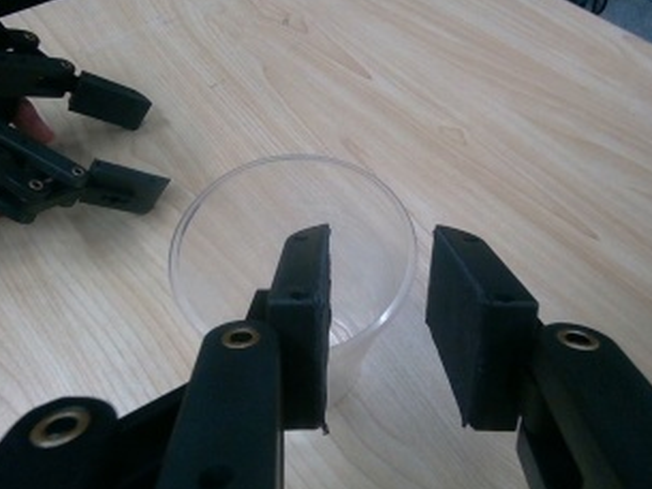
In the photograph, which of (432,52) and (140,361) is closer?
(140,361)

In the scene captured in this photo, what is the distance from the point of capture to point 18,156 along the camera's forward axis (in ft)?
0.657

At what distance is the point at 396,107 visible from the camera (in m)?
0.303

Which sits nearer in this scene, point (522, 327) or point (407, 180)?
point (522, 327)

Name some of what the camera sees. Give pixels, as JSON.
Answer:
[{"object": "clear plastic cup", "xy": [227, 246]}]

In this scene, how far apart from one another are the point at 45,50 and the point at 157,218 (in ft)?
0.625

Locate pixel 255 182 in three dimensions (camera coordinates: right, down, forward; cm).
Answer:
(-2.3, -2.0, 15.4)

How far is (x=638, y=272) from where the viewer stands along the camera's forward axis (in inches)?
9.22

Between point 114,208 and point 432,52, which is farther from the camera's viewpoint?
point 432,52

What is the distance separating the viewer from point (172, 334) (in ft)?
0.713

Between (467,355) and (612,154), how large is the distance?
26.0cm

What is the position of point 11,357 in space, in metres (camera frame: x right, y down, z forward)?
(-0.142, 0.051, 0.211)

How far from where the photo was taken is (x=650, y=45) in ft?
1.121

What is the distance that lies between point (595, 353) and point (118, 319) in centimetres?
20.8

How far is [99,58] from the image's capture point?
1.102ft

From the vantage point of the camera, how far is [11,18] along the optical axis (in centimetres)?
36.0

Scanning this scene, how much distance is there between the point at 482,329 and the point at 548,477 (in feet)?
0.074

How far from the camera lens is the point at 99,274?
0.771 feet
